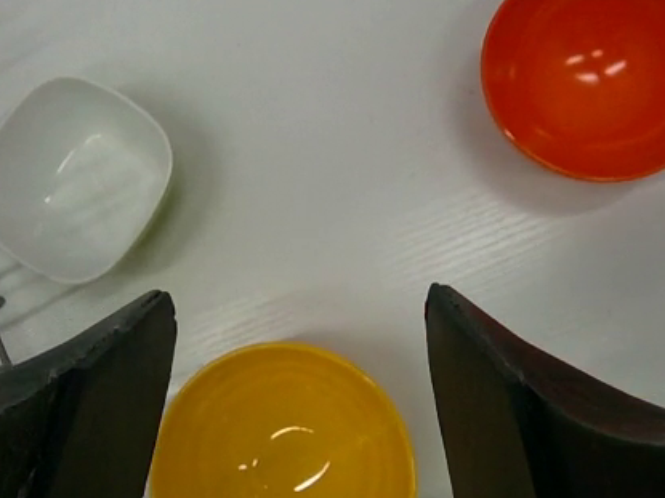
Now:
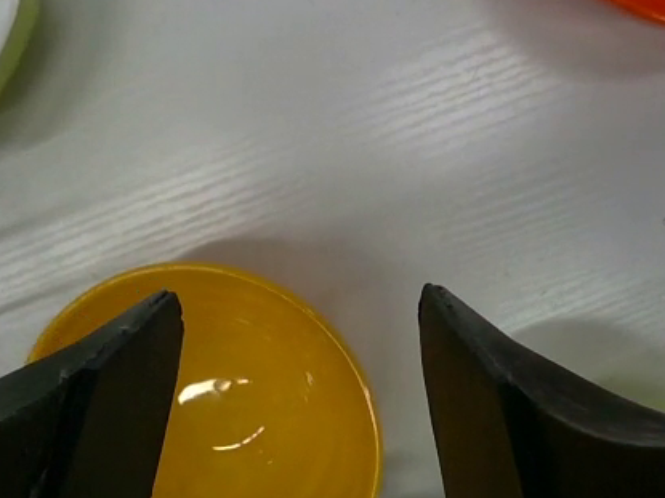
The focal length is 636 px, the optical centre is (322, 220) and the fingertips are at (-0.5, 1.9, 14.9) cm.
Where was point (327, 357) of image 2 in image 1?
[375, 413]
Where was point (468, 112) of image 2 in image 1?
[464, 240]
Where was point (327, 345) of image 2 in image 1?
[375, 402]
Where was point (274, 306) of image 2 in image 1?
[332, 373]
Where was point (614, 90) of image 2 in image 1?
[562, 222]
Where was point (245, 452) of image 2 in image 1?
[314, 492]
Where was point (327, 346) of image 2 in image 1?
[375, 403]
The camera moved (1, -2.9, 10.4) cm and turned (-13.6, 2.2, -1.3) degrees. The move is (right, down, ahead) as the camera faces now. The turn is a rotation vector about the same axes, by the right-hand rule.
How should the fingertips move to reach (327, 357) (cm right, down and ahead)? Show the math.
Match in image 1: (375, 413)
Lens distortion: small
With the camera's turn undone = (375, 413) rotated by (13.6, -2.2, 1.3) degrees = (346, 257)
Disparity in y = 257 − 357 = -100 px
Pixels from centre = 257 − 220 = 37 px
Depth = (focal length × move down − pixels from centre × move ahead) ÷ disparity = (636 × (-2.9) − 37 × 10.4) ÷ (-100) = (-1844.4 − 384.8) ÷ (-100) = -2229.2 ÷ (-100) = 22.3 cm
Right of the camera = (x − centre x) × depth ÷ focal length = (327 − 322) × 22.3 ÷ 636 = 0.2 cm
Down from the camera = (y − centre y) × depth ÷ focal length = (357 − 220) × 22.3 ÷ 636 = 4.8 cm
Offset = (right, down, depth) − fingertips = (0.2, 4.8, 22.3) − (-0.5, 1.9, 14.9) = (0.7, 2.9, 7.4) cm
Is that point where the fingertips would close? no
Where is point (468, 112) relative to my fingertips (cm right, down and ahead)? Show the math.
Match in image 1: (464, 240)
Lens distortion: small
With the camera's turn undone = (464, 240) rotated by (13.6, -2.2, 1.3) degrees = (442, 91)
Disparity in x = 442 − 468 = -26 px
Pixels from centre = 442 − 322 = 120 px
Depth = (focal length × move right − pixels from centre × move ahead) ÷ disparity = (636 × 1 − 120 × 10.4) ÷ (-26) = (636 − 1248) ÷ (-26) = -612 ÷ (-26) = 23.5 cm
Right of the camera = (x − centre x) × depth ÷ focal length = (468 − 322) × 23.5 ÷ 636 = 5.4 cm
Down from the camera = (y − centre y) × depth ÷ focal length = (112 − 220) × 23.5 ÷ 636 = -4.0 cm
Offset = (right, down, depth) − fingertips = (5.4, -4.0, 23.5) − (-0.5, 1.9, 14.9) = (5.9, -5.9, 8.6) cm
Is that point where the fingertips would close? no
